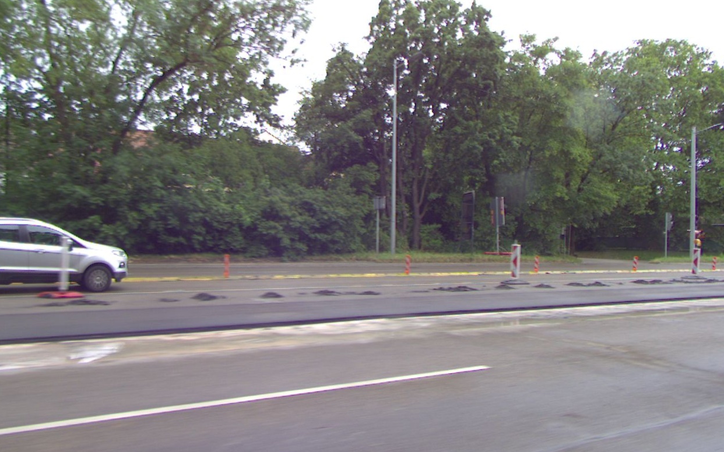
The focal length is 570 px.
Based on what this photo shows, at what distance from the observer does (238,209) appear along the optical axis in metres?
25.9

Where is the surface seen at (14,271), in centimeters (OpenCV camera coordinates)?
(-750, 94, 1162)

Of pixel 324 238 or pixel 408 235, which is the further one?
pixel 408 235

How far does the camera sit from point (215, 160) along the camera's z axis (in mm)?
28877

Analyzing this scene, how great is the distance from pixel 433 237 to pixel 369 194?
15.3 ft

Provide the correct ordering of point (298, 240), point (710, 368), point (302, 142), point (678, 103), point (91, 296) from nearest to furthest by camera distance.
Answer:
1. point (710, 368)
2. point (91, 296)
3. point (298, 240)
4. point (302, 142)
5. point (678, 103)

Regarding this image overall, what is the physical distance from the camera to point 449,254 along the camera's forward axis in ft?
103

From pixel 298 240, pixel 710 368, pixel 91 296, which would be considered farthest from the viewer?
pixel 298 240

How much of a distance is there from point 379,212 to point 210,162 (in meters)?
9.69

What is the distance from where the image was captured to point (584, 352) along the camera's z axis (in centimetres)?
771

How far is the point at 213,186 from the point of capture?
25475mm

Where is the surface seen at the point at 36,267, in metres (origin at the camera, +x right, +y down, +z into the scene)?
(-7.17, 0.88, 11.89)

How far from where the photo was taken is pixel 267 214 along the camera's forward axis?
26818mm

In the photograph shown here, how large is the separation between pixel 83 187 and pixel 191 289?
33.8 ft

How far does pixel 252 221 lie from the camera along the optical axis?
26172 mm

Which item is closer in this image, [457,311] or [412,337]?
[412,337]

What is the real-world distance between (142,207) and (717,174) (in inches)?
2168

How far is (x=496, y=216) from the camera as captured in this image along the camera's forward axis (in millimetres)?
35321

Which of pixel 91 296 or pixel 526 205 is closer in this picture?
pixel 91 296

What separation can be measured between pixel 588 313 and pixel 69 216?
18617 mm

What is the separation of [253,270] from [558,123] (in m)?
27.5

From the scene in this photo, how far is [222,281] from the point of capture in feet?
50.0

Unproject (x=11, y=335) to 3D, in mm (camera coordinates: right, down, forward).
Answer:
(-4772, 1436, 7291)
